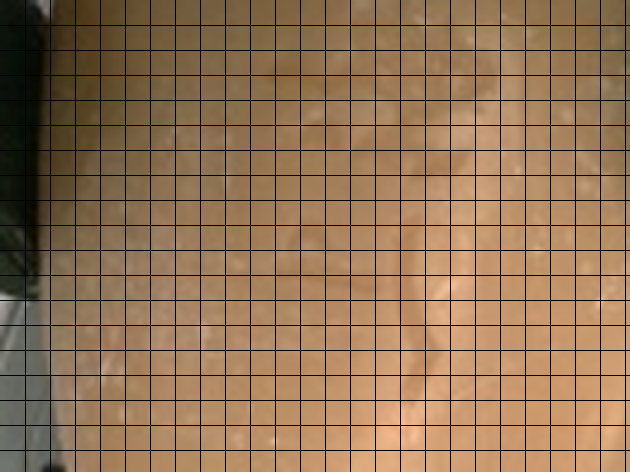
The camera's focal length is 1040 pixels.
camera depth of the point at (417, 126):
79 mm
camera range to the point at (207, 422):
86 mm
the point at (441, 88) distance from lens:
78 mm
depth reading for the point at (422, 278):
80 mm
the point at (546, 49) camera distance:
80 mm
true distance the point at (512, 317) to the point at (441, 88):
19 mm
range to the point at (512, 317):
82 mm
